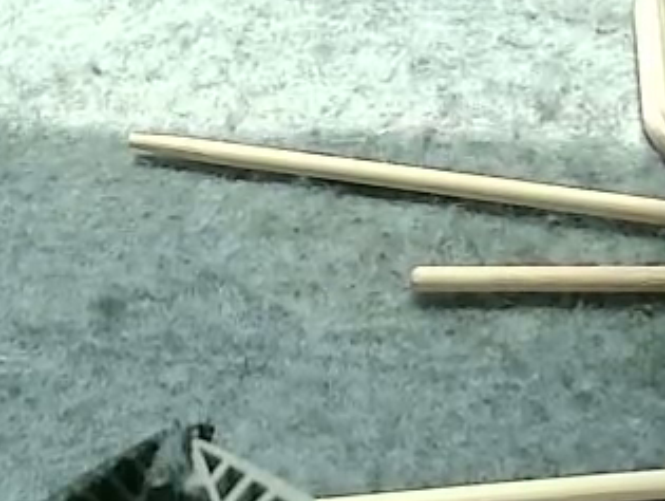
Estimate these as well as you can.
Quick one: depth of the chopstick seen at (431, 178)? -> 22.9 cm
the spot at pixel (429, 269) further from lens than the spot at pixel (524, 100)
(yes/no) -> no
Depth of the spot at pixel (539, 305) from the viewer? -> 21.2 cm
